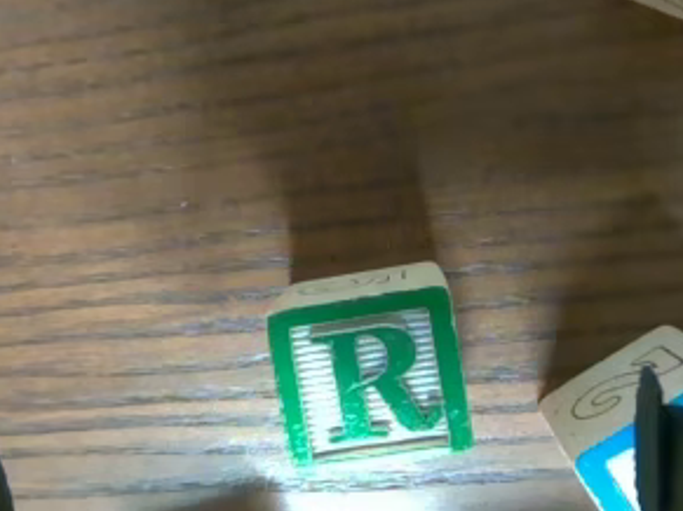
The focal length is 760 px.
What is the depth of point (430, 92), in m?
0.148
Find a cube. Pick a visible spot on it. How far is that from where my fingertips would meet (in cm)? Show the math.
Where the fingertips would meet: at (303, 496), depth ≈ 9.5 cm
Cube: at (367, 359), depth ≈ 12.2 cm
Ahead = object depth - fingertip depth = 12.2 - 9.5 = 2.7 cm
Right of the fingertips ≈ 1.0 cm
Down from the fingertips ≈ -1.2 cm
Total distance = sqrt(ahead^2 + right^2 + down^2) = sqrt(2.7^2 + 1.0^2 + (-1.2)^2) = 3.1 cm
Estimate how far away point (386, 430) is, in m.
0.122
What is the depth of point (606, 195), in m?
0.146
